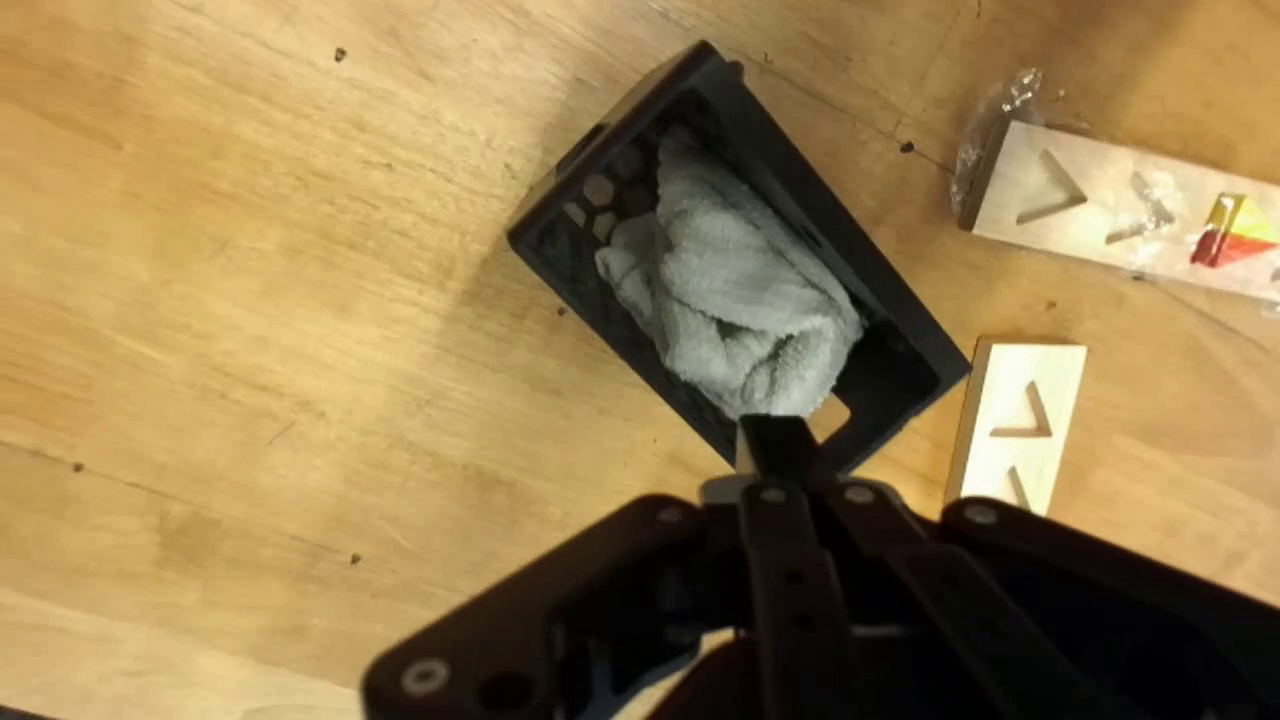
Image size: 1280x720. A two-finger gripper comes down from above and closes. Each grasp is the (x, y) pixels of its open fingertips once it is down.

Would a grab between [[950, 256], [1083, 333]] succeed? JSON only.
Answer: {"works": false, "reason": "slips"}

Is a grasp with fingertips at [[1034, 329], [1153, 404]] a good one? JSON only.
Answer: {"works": false, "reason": "slips"}

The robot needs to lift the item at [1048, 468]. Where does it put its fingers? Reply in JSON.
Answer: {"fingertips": [[943, 414], [1075, 416]]}

